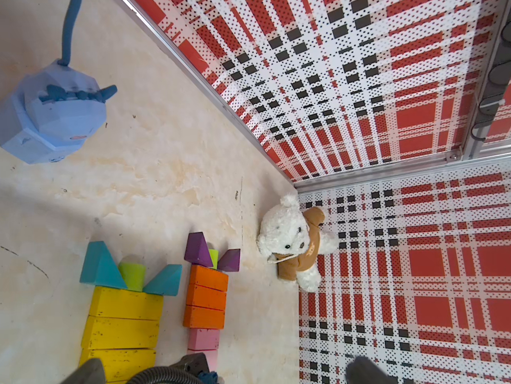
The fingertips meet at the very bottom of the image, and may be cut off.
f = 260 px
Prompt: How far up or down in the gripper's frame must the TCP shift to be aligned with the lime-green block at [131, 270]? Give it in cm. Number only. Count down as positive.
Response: 10.4

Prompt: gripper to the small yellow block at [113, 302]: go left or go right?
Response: left

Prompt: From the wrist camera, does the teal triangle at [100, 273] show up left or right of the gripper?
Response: left

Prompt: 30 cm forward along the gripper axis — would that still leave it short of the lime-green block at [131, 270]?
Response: no

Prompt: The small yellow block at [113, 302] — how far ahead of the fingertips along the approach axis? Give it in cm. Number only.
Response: 16.5

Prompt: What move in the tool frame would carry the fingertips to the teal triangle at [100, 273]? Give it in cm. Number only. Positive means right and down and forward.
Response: [-12.8, 7.7, 15.8]

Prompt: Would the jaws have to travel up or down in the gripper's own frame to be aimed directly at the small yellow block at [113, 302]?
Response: down

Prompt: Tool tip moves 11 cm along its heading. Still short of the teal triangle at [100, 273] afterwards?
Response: yes

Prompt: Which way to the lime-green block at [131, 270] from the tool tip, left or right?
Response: left

